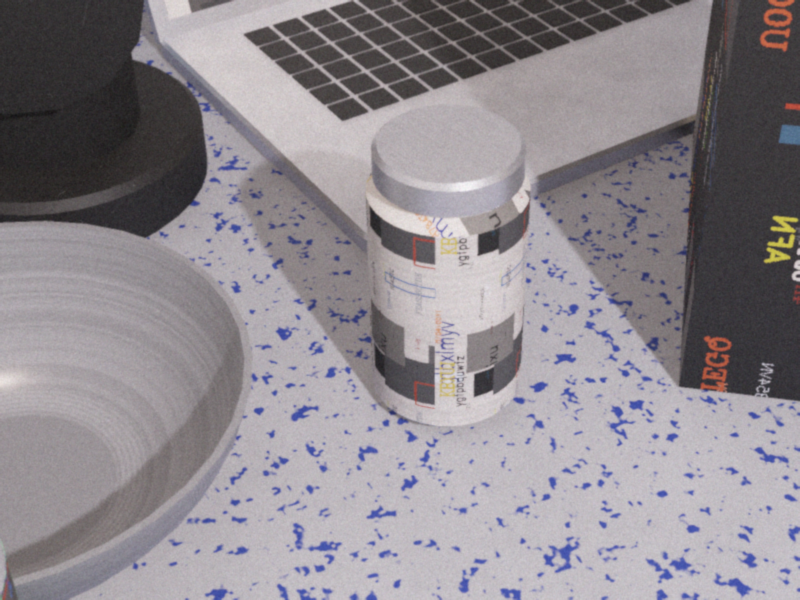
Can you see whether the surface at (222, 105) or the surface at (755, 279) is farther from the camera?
The surface at (222, 105).
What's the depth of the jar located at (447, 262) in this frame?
Approx. 50 centimeters.
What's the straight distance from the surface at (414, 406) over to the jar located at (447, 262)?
Approx. 8 centimeters.
